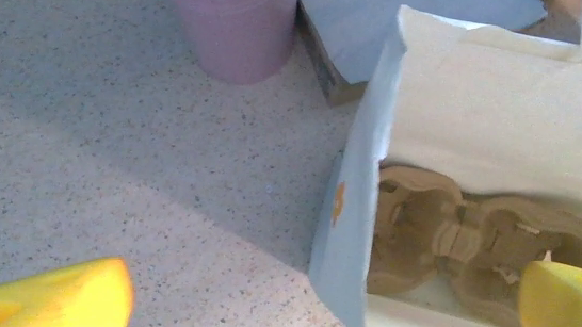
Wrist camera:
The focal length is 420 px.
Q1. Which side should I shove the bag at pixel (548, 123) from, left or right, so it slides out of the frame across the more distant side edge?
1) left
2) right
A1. 2)

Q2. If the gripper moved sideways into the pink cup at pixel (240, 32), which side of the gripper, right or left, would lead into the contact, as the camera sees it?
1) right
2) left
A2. 2)

